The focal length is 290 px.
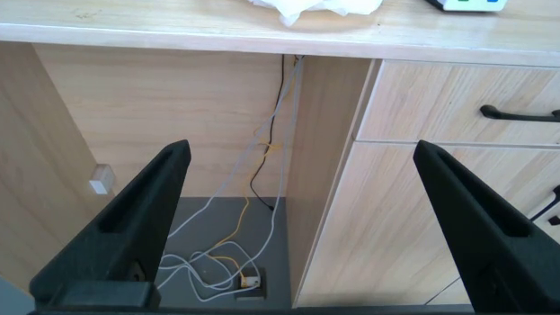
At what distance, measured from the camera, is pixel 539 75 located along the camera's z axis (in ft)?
1.204

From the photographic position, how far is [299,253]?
2.838ft

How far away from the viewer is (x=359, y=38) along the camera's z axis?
0.334m

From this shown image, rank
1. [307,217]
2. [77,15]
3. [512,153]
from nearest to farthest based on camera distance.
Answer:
[77,15]
[512,153]
[307,217]

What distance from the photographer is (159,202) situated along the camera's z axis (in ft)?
0.324

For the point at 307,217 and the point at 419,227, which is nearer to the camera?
the point at 419,227

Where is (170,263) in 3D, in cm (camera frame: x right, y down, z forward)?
(-40.8, 39.4, 111.0)

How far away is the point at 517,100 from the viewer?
392 millimetres

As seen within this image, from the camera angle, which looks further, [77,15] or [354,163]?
[354,163]

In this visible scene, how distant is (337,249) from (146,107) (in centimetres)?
73.0

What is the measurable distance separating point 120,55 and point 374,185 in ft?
2.522

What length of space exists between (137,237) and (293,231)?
3.148 ft

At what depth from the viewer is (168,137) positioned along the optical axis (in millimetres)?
1052

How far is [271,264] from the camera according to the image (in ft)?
3.686

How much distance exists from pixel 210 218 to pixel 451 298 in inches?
35.79

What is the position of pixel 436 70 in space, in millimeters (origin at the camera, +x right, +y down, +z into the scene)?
(189, -104, 356)

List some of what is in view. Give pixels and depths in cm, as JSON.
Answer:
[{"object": "cabinet", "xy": [427, 111], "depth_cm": 40.0}]

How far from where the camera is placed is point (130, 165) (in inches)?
45.19
